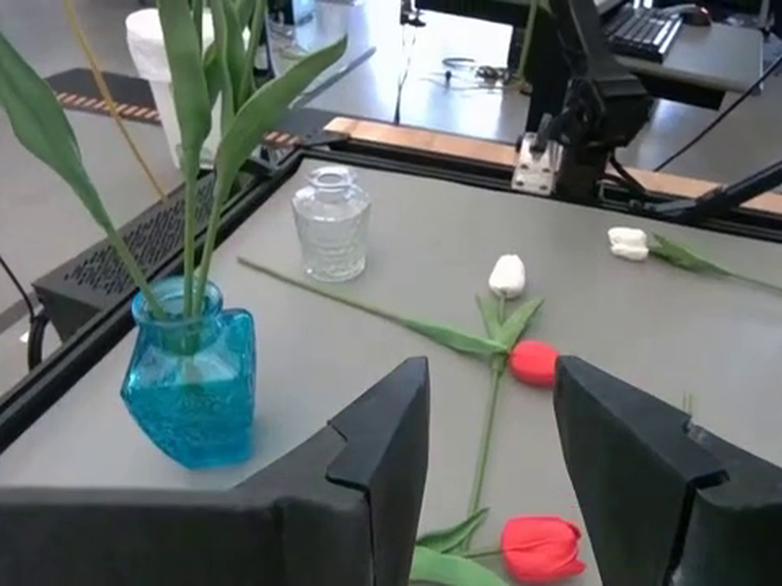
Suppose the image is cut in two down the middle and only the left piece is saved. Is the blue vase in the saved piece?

Yes

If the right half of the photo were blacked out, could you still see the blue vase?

Yes

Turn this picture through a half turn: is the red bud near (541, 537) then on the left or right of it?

Left

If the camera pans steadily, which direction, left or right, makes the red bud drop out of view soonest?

Left

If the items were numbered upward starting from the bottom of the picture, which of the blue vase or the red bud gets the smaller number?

The red bud

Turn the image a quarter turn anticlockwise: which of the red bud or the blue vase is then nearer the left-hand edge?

The blue vase

